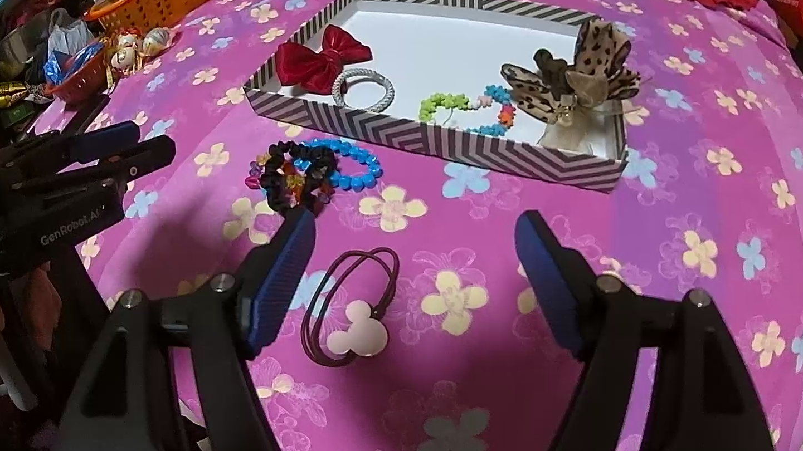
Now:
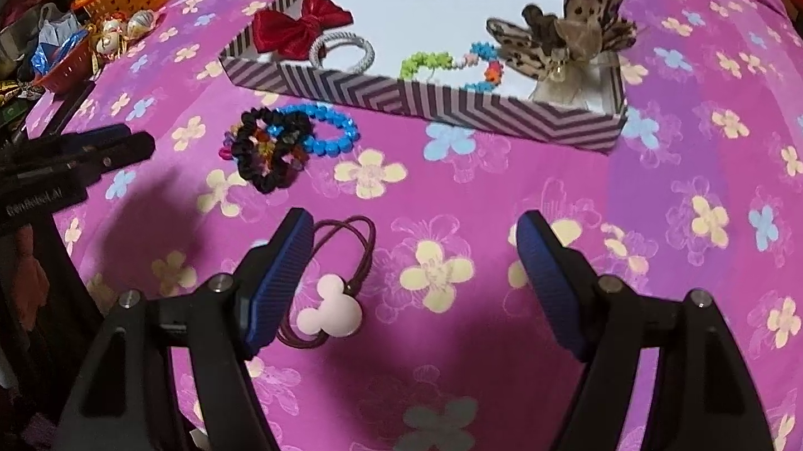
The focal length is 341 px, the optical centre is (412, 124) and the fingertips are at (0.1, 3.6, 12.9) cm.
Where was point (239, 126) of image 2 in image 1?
[267, 158]
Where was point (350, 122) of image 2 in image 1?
[374, 159]
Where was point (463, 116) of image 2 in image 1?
[479, 157]
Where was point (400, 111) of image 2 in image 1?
[421, 150]
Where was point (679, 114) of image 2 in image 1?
[676, 153]
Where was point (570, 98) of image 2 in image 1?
[577, 142]
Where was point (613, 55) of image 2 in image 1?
[617, 103]
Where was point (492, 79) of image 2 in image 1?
[505, 122]
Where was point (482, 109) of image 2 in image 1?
[497, 153]
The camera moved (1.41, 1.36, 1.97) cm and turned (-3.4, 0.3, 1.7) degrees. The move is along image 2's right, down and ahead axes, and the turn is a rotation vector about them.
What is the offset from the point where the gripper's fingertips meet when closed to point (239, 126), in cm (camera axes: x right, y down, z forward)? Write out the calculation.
Same point in image 1: (267, 158)
Lens distortion: too large to triangulate
Estimated depth ~ 24.4 cm
Right of the camera ~ -13.6 cm
Down from the camera ~ 0.2 cm
From the fingertips = (right, down, depth) - fingertips = (-13.6, 0.2, 24.4) - (0.1, 3.6, 12.9) = (-13.7, -3.4, 11.5) cm
Would the fingertips close on that exact spot? no
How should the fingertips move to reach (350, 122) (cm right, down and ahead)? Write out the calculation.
Same point in image 1: (374, 159)
Lens distortion: small
Corrected for the turn = (374, 159) rotated by (3.4, -0.3, -1.7) degrees = (373, 140)
Parallax in x = 373 - 350 = 23 px
Pixels from centre = 373 - 412 = -39 px
Depth = (focal length * move right - pixels from centre * move ahead) / parallax = (341 * 1.41 - (-39) * 1.97) / 23 = (480.81 - (-76.83)) / 23 = 557.64 / 23 = 24.2 cm
Right of the camera = (x - centre x) * depth / focal length = (350 - 412) * 24.2 / 341 = -4.4 cm
Down from the camera = (y - centre y) * depth / focal length = (122 - 124) * 24.2 / 341 = -0.1 cm
From the fingertips = (right, down, depth) - fingertips = (-4.4, -0.1, 24.2) - (0.1, 3.6, 12.9) = (-4.5, -3.7, 11.3) cm
Would the fingertips close on that exact spot? no
